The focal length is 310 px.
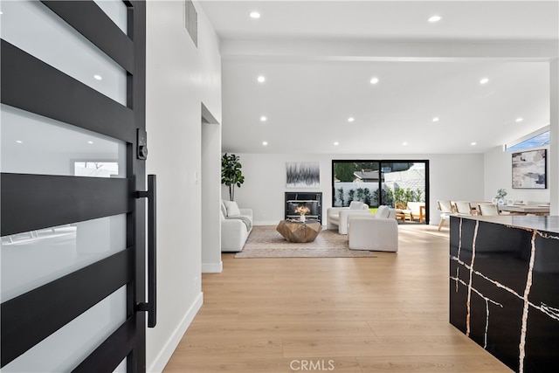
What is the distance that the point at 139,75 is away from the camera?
3.66ft

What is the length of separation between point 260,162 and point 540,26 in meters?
6.81

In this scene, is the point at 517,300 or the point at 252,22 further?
the point at 252,22

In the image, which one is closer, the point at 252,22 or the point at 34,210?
the point at 34,210

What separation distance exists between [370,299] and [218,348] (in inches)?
63.8

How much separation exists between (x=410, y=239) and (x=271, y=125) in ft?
13.1

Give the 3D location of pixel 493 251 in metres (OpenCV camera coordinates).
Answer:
(1.45, 0.44, 2.11)

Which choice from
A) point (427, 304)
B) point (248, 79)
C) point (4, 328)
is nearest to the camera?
point (4, 328)

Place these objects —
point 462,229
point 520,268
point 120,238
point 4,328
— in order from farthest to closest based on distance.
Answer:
point 462,229
point 520,268
point 120,238
point 4,328

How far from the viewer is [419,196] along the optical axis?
941cm

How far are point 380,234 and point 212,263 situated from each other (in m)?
2.94

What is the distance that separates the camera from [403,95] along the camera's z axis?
19.7 ft

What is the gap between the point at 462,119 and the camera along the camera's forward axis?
278 inches

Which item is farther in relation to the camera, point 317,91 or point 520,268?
point 317,91

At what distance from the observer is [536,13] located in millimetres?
3254

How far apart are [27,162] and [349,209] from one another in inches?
299

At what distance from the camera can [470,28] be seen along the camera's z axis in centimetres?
359

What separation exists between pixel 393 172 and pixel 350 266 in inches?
230

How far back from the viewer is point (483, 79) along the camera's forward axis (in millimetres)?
5516

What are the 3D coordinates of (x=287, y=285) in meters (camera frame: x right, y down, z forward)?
(0.09, 1.11, 3.52)

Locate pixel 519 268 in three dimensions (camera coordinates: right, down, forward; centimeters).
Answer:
(145, 50, 189)

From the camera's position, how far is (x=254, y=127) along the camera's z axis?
7.46m

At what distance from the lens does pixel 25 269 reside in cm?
67
